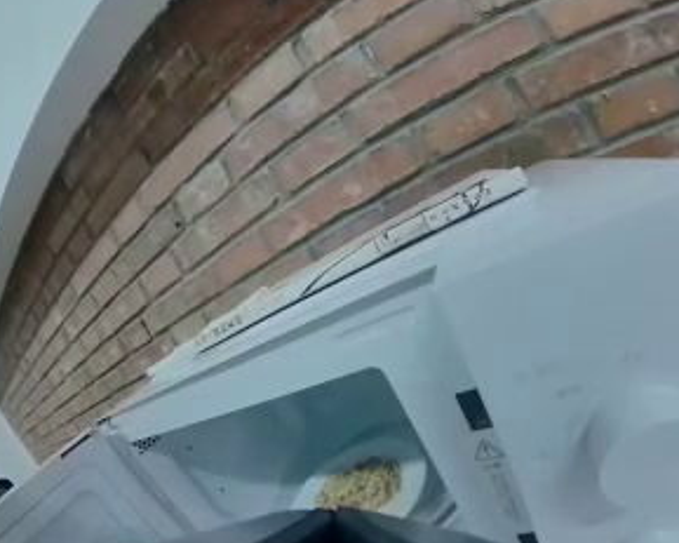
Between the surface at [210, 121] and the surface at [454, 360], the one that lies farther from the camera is the surface at [210, 121].
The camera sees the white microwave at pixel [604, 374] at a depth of 88 mm.
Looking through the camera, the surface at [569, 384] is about 94 mm away.
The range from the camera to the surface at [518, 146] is 367 mm.
